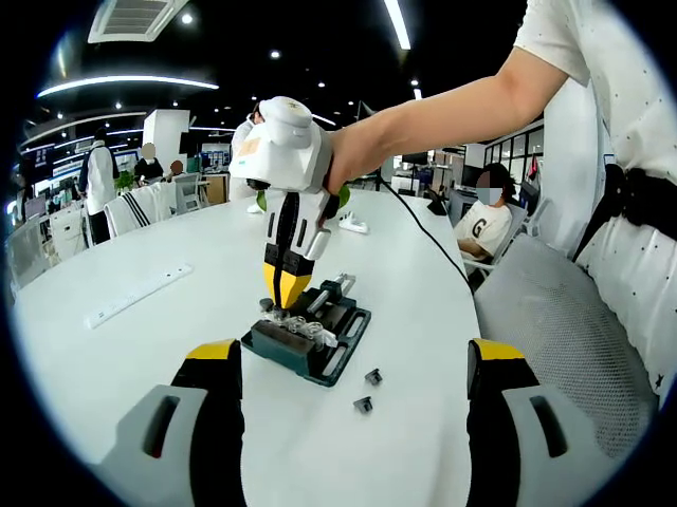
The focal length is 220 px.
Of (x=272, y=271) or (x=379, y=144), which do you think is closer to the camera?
(x=379, y=144)

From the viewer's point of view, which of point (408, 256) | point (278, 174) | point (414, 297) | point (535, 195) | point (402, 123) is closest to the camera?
point (278, 174)

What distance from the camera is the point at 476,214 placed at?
115.5cm

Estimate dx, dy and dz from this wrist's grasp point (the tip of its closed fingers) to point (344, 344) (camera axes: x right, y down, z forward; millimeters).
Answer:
(-11, 69, 158)

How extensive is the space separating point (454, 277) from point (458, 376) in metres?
0.297

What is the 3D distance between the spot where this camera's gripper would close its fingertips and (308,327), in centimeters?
13.4

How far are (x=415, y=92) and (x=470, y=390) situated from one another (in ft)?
14.548

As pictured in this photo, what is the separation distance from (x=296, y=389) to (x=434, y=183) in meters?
5.114

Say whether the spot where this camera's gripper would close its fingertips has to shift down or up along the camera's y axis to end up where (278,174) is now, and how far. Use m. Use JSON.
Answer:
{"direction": "up", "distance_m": 0.115}

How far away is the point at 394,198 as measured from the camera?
156.2cm

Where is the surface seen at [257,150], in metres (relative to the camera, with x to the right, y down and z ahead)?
(-0.070, -0.073, 0.147)

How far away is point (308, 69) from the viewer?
2905mm

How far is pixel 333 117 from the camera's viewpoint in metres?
5.077

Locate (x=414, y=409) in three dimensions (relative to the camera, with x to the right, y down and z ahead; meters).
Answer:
(0.068, 0.171, 0.183)

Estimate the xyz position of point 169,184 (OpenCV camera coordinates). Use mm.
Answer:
(-882, -310, 796)

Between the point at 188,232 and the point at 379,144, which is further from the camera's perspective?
the point at 188,232

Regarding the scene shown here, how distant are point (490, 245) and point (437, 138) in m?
1.040

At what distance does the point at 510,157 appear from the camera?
3727 mm

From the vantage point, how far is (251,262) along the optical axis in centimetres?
48.0

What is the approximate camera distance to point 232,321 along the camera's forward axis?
0.290 meters

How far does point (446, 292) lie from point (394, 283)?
0.112 m

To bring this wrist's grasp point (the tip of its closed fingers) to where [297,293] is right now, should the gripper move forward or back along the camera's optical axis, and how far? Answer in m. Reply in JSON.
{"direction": "forward", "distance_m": 0.111}

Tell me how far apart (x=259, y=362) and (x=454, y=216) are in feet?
9.341

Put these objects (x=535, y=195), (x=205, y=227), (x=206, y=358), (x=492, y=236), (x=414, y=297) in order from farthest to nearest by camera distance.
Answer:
(x=535, y=195), (x=492, y=236), (x=205, y=227), (x=414, y=297), (x=206, y=358)

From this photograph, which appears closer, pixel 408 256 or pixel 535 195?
pixel 408 256

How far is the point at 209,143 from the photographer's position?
4.904 meters

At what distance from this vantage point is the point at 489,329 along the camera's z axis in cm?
30.9
